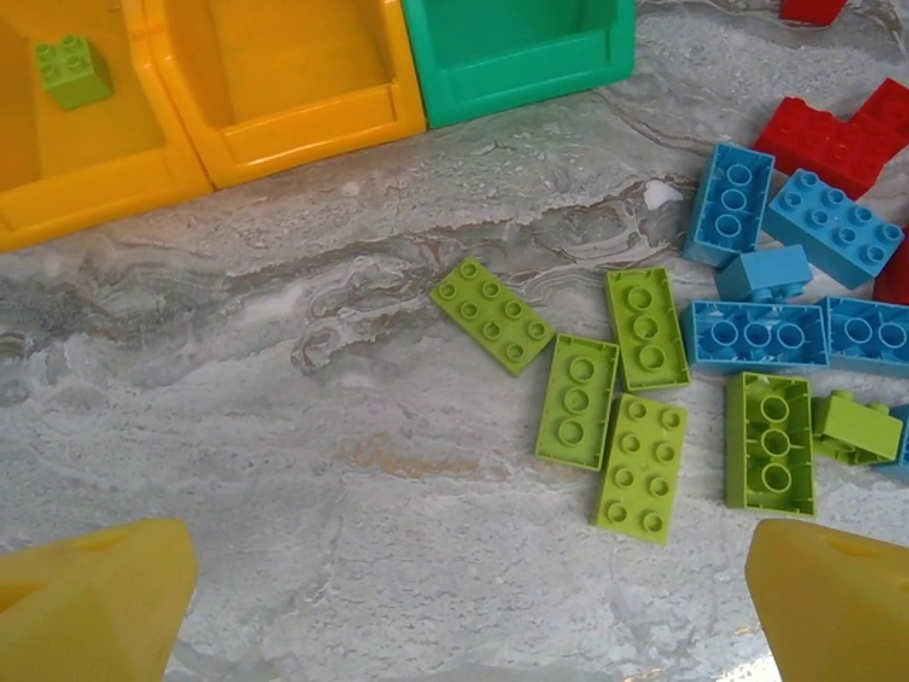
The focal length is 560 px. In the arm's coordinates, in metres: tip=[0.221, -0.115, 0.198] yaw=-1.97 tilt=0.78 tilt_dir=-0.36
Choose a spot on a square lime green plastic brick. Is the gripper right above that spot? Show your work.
Square lime green plastic brick: at (472, 294)
Spot straight below the gripper: (482, 542)
Gap right in the image ≈ -0.005 m
Gap up in the image ≈ 0.124 m
Image right, in the arm's axes = (cos(yaw), sin(yaw)) = (cos(-1.97), sin(-1.97)) = (-0.389, -0.921)
Image up, in the arm's axes = (-sin(yaw), cos(yaw)) = (0.921, -0.389)
Move = gap right · image right + gap up · image up = -0.005 · (-0.389, -0.921) + 0.124 · (0.921, -0.389) = (0.116, -0.044) m
New position = tip + move = (0.221, -0.115) + (0.116, -0.044) = (0.337, -0.159) m
Length of the move = √(0.116² + (-0.044)²) = 0.124 m
Lined up (within 0.02 m)? 0.124 ≥ 0.02, so no
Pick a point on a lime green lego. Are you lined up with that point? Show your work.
Lime green lego: at (635, 498)
Spot straight below the gripper: (482, 542)
Gap right in the image ≈ 0.070 m
Gap up in the image ≈ 0.020 m
Image right, in the arm's axes = (cos(yaw), sin(yaw)) = (cos(-1.97), sin(-1.97)) = (-0.389, -0.921)
Image up, in the arm's axes = (-sin(yaw), cos(yaw)) = (0.921, -0.389)
Move = gap right · image right + gap up · image up = 0.070 · (-0.389, -0.921) + 0.020 · (0.921, -0.389) = (-0.009, -0.072) m
New position = tip + move = (0.221, -0.115) + (-0.009, -0.072) = (0.212, -0.187) m
Length of the move = √((-0.009)² + (-0.072)²) = 0.073 m
Lined up (within 0.02 m)? 0.073 ≥ 0.02, so no
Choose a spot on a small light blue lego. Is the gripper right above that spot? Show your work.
Small light blue lego: at (844, 237)
Spot straight below the gripper: (482, 542)
Gap right in the image ≈ 0.190 m
Gap up in the image ≈ 0.150 m
Image right, in the arm's axes = (cos(yaw), sin(yaw)) = (cos(-1.97), sin(-1.97)) = (-0.389, -0.921)
Image up, in the arm's axes = (-sin(yaw), cos(yaw)) = (0.921, -0.389)
Move = gap right · image right + gap up · image up = 0.190 · (-0.389, -0.921) + 0.150 · (0.921, -0.389) = (0.064, -0.233) m
New position = tip + move = (0.221, -0.115) + (0.064, -0.233) = (0.285, -0.348) m
Length of the move = √(0.064² + (-0.233)²) = 0.242 m
Lined up (within 0.02 m)? 0.242 ≥ 0.02, so no
